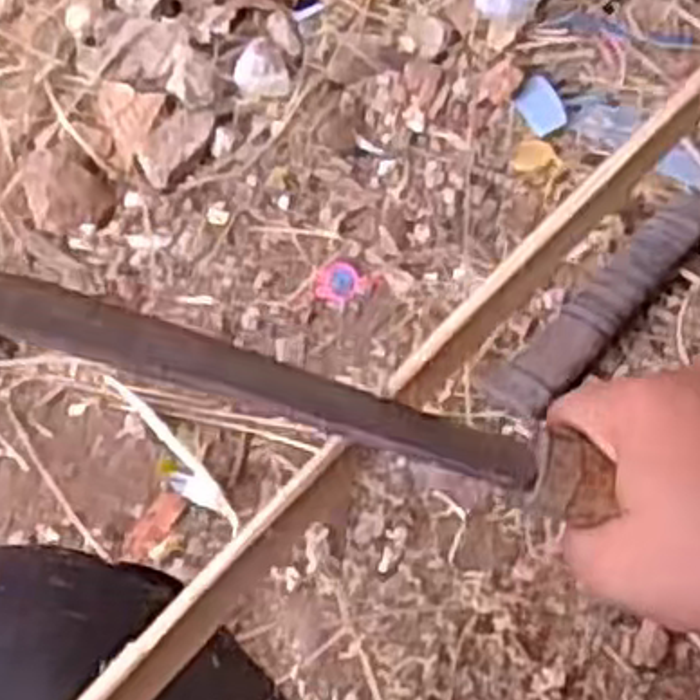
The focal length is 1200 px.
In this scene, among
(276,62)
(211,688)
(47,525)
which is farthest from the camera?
(276,62)

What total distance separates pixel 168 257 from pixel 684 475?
0.68 m

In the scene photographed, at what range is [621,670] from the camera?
77.5 centimetres

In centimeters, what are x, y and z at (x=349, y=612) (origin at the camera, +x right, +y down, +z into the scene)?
(0.0, 17.9, 81.7)

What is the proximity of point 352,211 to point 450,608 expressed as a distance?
0.36 metres

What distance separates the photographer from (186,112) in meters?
1.06

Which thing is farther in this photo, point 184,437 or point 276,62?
point 276,62

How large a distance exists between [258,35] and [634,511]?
31.63 inches

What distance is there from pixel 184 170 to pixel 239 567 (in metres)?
0.68

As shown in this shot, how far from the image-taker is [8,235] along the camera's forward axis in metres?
1.03

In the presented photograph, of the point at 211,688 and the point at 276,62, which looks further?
the point at 276,62

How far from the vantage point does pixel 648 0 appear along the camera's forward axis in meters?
1.04

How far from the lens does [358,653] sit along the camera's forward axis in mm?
809

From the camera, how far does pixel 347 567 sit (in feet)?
2.77

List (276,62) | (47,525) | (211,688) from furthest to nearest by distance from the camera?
(276,62) > (47,525) > (211,688)

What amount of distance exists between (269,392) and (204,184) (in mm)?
644

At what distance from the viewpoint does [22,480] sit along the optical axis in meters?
0.92

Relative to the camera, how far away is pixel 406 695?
793mm

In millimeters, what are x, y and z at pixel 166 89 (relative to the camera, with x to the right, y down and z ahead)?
(-159, -228, 1077)

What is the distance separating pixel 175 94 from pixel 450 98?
24.1 cm

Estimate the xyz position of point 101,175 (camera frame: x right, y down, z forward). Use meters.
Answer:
(-0.208, -0.146, 1.040)

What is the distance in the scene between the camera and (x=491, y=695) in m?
0.78
